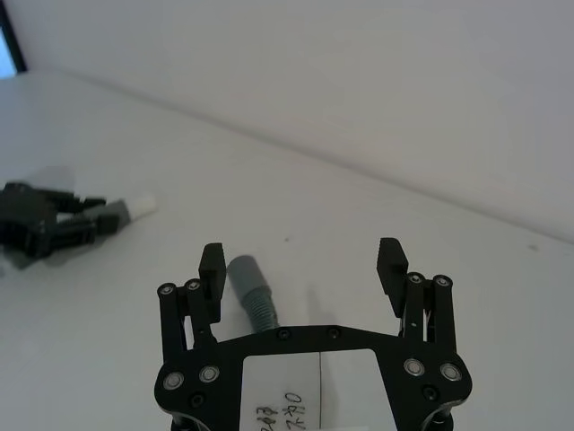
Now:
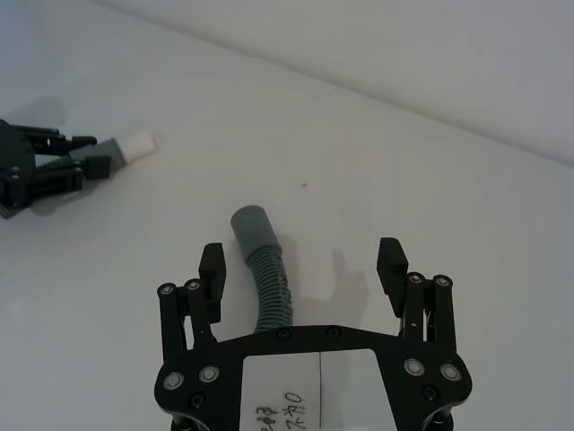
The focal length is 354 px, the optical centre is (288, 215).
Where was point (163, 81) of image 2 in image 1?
[160, 154]
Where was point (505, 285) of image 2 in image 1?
hidden
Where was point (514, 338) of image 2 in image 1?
hidden
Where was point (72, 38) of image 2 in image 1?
[77, 117]
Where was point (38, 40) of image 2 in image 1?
[46, 119]
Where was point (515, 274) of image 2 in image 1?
hidden
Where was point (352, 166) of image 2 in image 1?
[324, 223]
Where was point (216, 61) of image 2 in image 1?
[205, 139]
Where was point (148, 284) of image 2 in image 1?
[154, 323]
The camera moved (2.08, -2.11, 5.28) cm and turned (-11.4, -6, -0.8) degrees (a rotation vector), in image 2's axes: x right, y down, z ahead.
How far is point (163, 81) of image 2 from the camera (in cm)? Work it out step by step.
In image 1: (160, 154)
Lens distortion: small
Without the rotation = (160, 154) rotated by (11.4, 6, 0.8) degrees = (196, 80)
Parallax in x = 196 − 163 = 33 px
Pixels from centre = 196 − 288 = -92 px
Depth = (focal length × move right − pixels from centre × move ahead) ÷ parallax = (354 × 2.08 − (-92) × 5.28) ÷ 33 = (736.32 − (-485.76)) ÷ 33 = 1222.08 ÷ 33 = 37.0 cm
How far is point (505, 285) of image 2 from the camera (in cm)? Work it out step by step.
In image 1: hidden, so can't triangulate
Depth by eye ≈ 24.5 cm
